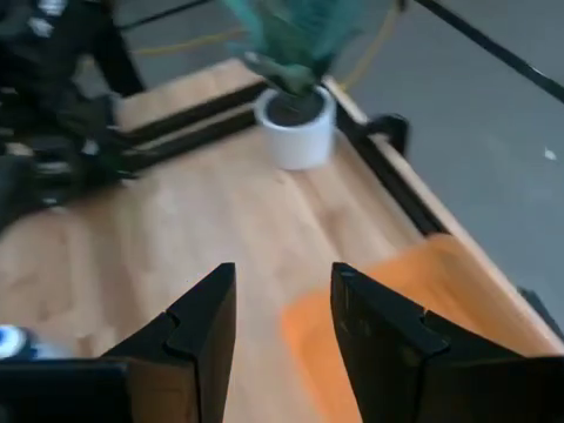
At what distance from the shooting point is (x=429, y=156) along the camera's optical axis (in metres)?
1.536

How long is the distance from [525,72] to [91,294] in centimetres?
195.3

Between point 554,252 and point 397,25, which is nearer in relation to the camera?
point 554,252

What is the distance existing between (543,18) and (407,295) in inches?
84.40

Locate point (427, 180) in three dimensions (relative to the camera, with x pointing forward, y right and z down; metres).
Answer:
(1.477, 0.542, -0.117)

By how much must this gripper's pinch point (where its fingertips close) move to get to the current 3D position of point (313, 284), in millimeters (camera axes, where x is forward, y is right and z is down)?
(311, 32, 62)

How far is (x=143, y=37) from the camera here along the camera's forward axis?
7.748 feet

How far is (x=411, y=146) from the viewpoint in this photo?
1.577m

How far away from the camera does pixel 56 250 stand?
1.574 ft

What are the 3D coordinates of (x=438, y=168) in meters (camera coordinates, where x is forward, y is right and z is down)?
(1.502, 0.595, -0.164)

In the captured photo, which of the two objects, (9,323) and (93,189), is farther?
(93,189)

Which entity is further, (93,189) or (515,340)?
(93,189)

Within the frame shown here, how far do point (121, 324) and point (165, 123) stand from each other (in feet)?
1.012

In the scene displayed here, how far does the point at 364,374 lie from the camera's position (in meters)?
0.082

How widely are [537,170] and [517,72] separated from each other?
564 mm

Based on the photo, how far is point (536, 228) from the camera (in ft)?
4.322

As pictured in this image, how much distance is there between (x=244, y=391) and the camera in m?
0.366

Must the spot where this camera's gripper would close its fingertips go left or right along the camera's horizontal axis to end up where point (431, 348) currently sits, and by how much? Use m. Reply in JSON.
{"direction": "right", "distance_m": 0.022}

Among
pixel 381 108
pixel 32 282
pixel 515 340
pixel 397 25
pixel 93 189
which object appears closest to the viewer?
pixel 515 340

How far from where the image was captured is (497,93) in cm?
168.2

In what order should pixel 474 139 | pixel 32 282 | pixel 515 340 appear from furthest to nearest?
pixel 474 139 → pixel 32 282 → pixel 515 340

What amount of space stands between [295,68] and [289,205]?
16.6 centimetres

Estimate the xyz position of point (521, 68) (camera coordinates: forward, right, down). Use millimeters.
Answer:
(1744, 1044, -627)

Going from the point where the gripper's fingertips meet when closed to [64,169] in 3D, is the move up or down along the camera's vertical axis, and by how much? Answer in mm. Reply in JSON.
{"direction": "up", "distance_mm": 58}

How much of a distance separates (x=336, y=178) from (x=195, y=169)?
7.80 inches

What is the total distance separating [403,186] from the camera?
1.526 ft

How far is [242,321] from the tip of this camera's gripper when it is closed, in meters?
0.315
